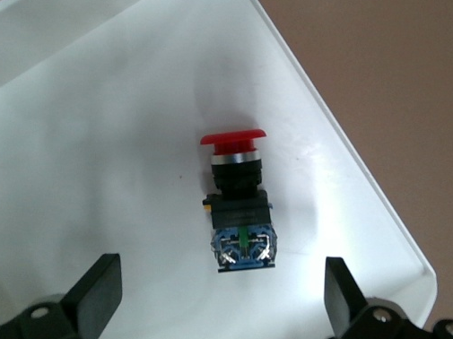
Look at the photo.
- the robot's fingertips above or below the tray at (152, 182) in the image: below
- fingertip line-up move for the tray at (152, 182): left 5.5 cm, up 2.0 cm
